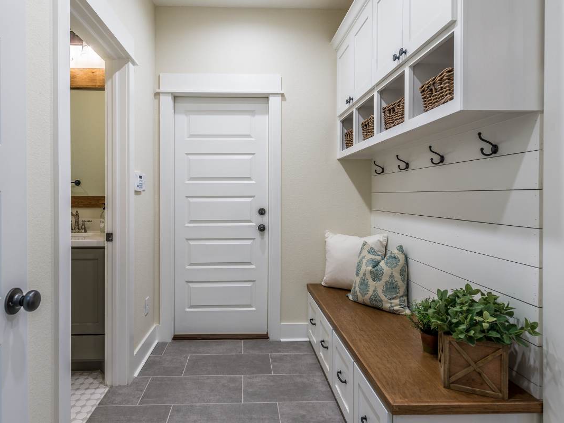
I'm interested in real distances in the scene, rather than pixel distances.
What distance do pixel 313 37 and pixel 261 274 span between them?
1.98 metres

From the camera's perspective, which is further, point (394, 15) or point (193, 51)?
point (193, 51)

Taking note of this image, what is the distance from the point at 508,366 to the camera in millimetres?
1382

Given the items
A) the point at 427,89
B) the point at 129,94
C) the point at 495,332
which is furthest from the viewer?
the point at 129,94

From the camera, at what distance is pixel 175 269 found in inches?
112

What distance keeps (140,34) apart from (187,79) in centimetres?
48

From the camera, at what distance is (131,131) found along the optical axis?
212 cm

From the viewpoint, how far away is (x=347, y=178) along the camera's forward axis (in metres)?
2.91

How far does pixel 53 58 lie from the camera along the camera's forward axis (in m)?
1.22

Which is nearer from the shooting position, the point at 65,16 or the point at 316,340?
the point at 65,16

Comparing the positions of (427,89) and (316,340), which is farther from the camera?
(316,340)

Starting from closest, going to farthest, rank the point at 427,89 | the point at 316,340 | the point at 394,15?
1. the point at 427,89
2. the point at 394,15
3. the point at 316,340

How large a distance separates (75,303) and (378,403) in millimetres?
1822

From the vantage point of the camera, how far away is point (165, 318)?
2.79 m

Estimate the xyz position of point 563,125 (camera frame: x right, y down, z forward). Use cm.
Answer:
(90, -28, 115)

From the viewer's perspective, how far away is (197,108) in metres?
2.85

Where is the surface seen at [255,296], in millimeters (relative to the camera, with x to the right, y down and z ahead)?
(-224, 705, 2915)

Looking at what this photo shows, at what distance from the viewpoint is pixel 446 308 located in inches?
53.2

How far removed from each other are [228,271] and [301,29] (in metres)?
2.05

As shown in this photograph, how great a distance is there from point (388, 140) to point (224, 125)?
144 cm

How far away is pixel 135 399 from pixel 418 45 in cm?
229

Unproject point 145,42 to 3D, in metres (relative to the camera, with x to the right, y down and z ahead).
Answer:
(-0.97, -1.20, 2.47)

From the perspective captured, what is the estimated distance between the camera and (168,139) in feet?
9.06
